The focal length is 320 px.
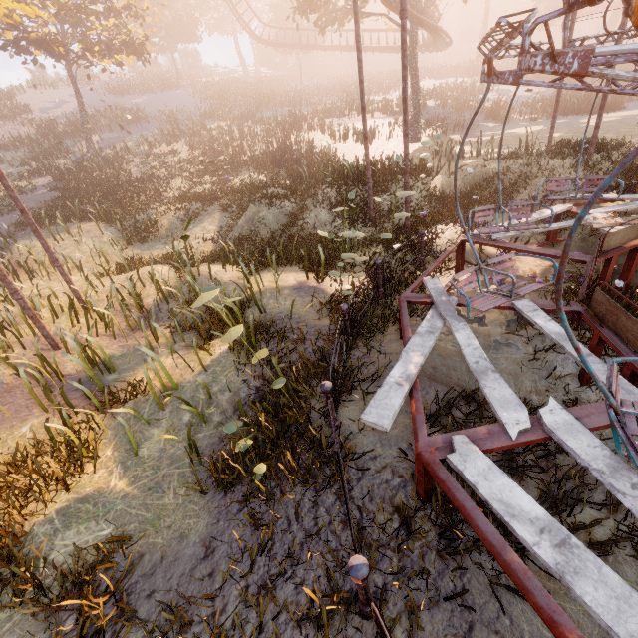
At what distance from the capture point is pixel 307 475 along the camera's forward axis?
12.7 ft

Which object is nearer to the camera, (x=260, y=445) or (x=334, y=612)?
(x=334, y=612)

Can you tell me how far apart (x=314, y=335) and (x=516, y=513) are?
480 centimetres

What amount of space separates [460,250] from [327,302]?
350 cm

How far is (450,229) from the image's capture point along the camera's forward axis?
10234mm

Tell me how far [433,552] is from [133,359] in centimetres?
687

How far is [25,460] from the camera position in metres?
5.12

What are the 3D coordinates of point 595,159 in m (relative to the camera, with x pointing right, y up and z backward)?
(10.34, 5.98, -11.92)

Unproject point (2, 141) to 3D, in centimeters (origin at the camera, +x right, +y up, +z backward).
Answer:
(-2662, 1497, -2683)

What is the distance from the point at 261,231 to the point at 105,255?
6.98 meters

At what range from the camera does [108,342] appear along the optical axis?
318 inches

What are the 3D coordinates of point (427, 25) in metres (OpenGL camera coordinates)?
(7.12, 19.31, -20.98)

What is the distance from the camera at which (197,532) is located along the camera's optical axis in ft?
12.4

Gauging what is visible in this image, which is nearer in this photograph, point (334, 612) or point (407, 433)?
point (334, 612)

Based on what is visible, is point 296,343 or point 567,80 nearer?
point 296,343

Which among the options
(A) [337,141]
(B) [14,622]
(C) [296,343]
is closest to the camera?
(B) [14,622]

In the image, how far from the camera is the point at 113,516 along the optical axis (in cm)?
407

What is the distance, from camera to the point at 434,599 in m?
2.79

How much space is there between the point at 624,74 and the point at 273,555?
17.1ft

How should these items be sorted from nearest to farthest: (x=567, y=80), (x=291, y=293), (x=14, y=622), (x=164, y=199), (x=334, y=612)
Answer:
1. (x=334, y=612)
2. (x=14, y=622)
3. (x=291, y=293)
4. (x=164, y=199)
5. (x=567, y=80)

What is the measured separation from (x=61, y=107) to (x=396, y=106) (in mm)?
39142

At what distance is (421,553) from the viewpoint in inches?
118

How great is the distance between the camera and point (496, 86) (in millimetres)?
35156
